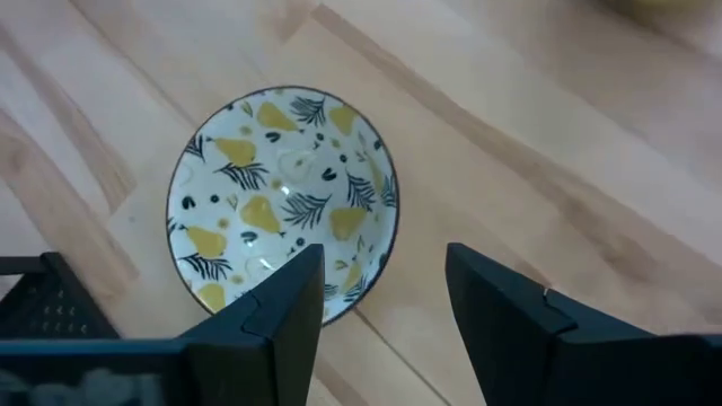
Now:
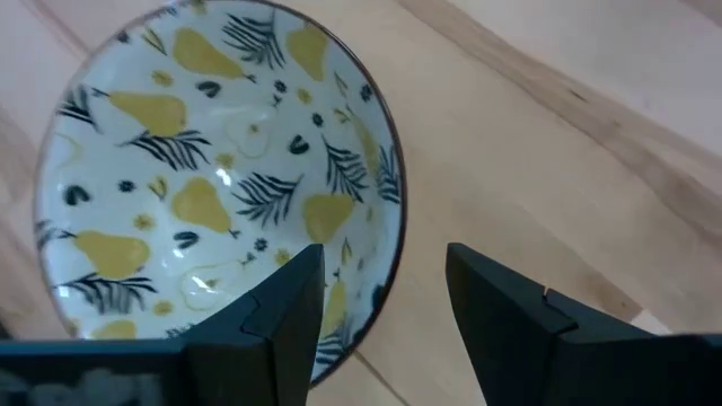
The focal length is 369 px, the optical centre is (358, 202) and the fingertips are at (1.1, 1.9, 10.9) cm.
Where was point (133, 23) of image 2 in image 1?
[238, 99]
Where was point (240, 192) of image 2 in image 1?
[287, 205]
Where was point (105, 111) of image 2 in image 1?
[210, 150]
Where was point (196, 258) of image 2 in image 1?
[256, 250]
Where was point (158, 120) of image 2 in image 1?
[238, 156]
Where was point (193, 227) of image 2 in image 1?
[253, 228]
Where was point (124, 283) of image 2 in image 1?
[214, 262]
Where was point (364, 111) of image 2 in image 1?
[375, 155]
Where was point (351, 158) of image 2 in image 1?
[364, 183]
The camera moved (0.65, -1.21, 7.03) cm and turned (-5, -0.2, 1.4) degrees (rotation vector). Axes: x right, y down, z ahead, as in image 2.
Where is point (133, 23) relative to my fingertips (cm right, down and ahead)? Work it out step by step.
Match in image 1: (238, 99)
Lens distortion: small
Without the rotation = (238, 99) rotated by (5, 0.2, -1.4) degrees = (233, 67)
Shift in x = 233 - 133 = 100 px
Pixels from centre = 233 - 358 = -125 px
Depth = (focal length · move right - pixels from centre · move ahead) / shift = (369 · 0.65 - (-125) · 7.03) / 100 = (239.85 - (-878.75)) / 100 = 1118.6 / 100 = 11.2 cm
Right of the camera = (x - centre x) · depth / focal length = (133 - 358) · 11.2 / 369 = -6.8 cm
Down from the camera = (y - centre y) · depth / focal length = (23 - 202) · 11.2 / 369 = -5.4 cm
From the fingertips = (right, down, depth) - fingertips = (-6.8, -5.4, 11.2) - (1.1, 1.9, 10.9) = (-7.9, -7.3, 0.3) cm
Between the fingers? no
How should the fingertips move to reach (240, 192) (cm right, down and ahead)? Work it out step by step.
Match in image 1: (287, 205)
Lens distortion: small
Without the rotation = (287, 205) rotated by (5, 0.2, -1.4) degrees = (288, 174)
Shift in x = 288 - 240 = 48 px
Pixels from centre = 288 - 358 = -70 px
Depth = (focal length · move right - pixels from centre · move ahead) / shift = (369 · 0.65 - (-70) · 7.03) / 48 = (239.85 - (-492.1)) / 48 = 731.95 / 48 = 15.2 cm
Right of the camera = (x - centre x) · depth / focal length = (240 - 358) · 15.2 / 369 = -4.9 cm
Down from the camera = (y - centre y) · depth / focal length = (192 - 202) · 15.2 / 369 = -0.4 cm
From the fingertips = (right, down, depth) - fingertips = (-4.9, -0.4, 15.2) - (1.1, 1.9, 10.9) = (-6.0, -2.3, 4.3) cm
Between the fingers? no
